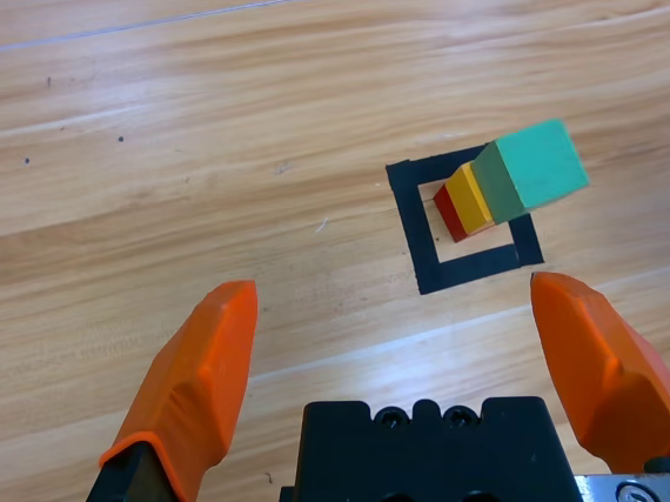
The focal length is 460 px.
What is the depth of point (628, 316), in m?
0.36
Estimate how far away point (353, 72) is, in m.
0.37
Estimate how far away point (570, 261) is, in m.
0.36
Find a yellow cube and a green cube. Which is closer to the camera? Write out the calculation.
Yellow cube: at (466, 194), depth ≈ 28.8 cm
Green cube: at (526, 169), depth ≈ 24.0 cm
Compare the depths: 24.0 < 28.8
Answer: green cube
